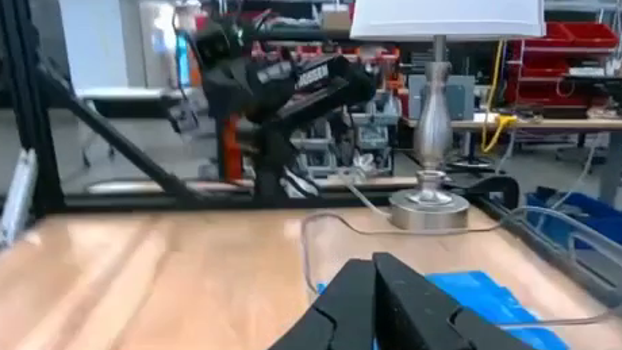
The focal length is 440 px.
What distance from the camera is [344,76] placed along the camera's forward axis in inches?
32.31

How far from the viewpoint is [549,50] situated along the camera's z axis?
365.0 centimetres

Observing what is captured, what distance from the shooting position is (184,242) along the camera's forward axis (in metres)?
0.622

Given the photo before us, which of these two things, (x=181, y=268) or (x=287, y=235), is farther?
(x=287, y=235)

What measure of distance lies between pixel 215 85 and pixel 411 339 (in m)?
0.524

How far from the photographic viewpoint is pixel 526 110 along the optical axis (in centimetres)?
263.5

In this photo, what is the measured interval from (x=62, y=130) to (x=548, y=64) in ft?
12.839

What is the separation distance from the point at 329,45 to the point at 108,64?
3.352 metres

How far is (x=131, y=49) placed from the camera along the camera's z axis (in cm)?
498.9

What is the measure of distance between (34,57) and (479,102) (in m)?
2.159

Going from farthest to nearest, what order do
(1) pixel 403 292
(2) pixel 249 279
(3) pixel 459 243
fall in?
(3) pixel 459 243 → (2) pixel 249 279 → (1) pixel 403 292

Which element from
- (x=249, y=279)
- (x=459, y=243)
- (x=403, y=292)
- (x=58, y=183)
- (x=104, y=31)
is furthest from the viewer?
(x=104, y=31)

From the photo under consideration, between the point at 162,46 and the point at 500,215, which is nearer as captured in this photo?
the point at 500,215

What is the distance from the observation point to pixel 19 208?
0.654 meters

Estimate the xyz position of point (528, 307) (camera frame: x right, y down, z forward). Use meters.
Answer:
(0.230, 0.141, 0.449)

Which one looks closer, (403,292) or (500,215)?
(403,292)

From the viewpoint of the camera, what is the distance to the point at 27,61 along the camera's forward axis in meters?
0.674

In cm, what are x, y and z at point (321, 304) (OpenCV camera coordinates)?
(0.2, 2.3, 7.6)

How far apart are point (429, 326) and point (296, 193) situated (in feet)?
2.324

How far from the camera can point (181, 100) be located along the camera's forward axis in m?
0.578

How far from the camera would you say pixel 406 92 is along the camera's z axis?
2351 millimetres

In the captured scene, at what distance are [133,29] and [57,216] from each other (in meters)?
4.790

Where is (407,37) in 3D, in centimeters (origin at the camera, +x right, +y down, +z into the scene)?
(12.4, -17.6, 56.4)
